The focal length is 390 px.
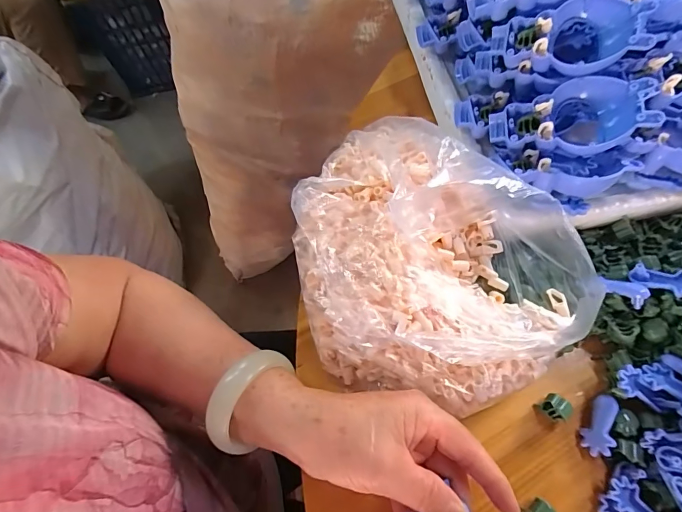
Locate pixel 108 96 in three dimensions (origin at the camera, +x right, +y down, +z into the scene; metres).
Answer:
(-0.883, -0.605, 1.494)

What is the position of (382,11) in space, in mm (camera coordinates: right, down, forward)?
(60, -352, 565)

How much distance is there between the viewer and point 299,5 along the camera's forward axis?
0.513m

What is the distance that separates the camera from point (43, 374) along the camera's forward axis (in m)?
0.211

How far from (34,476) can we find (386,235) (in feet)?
0.779

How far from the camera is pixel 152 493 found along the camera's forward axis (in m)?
0.230

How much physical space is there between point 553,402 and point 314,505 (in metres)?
0.177

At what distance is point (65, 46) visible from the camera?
1251mm

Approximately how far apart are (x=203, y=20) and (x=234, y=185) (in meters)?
0.376

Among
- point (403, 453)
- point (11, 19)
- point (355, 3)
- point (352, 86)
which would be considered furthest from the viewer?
point (11, 19)

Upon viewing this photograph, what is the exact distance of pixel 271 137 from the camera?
74.1cm

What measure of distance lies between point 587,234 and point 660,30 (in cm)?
15.4

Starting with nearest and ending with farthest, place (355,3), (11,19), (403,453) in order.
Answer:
(403,453)
(355,3)
(11,19)

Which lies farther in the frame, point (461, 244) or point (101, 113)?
point (101, 113)

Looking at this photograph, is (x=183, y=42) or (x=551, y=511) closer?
(x=551, y=511)

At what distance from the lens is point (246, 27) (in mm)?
546

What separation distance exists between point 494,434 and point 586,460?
0.062m

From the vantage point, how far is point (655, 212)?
31.5cm

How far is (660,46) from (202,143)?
0.791m

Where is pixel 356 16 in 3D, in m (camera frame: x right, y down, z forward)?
(0.021, -0.331, 0.544)

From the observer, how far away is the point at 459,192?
0.302 m

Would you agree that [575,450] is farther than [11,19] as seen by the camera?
No

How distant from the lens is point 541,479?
26.3cm
